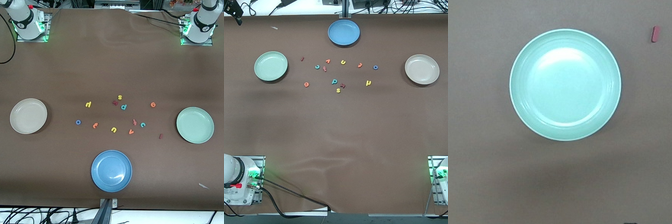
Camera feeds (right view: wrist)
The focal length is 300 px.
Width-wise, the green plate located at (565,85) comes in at 0.20 metres.
